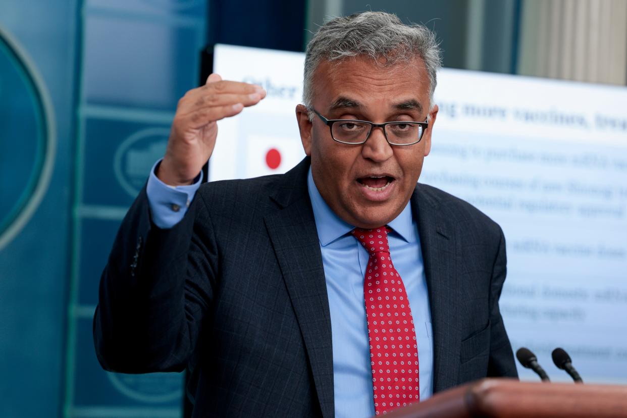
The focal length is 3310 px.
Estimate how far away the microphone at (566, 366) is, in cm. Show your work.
Opposite edges: (556, 347), (578, 383)
Actual size across the line of sight ~ 5.4 cm
Apparent size = sqrt((578 - 556)**2 + (383 - 347)**2) = 42 px
Depth = focal length * actual size / apparent size = 3310 * 5.4 / 42 = 425.6 cm
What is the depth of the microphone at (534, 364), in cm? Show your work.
Opposite edges: (519, 348), (549, 381)
Actual size across the line of sight ~ 5.8 cm
Apparent size = sqrt((549 - 519)**2 + (381 - 348)**2) = 45 px
Depth = focal length * actual size / apparent size = 3310 * 5.8 / 45 = 426.6 cm
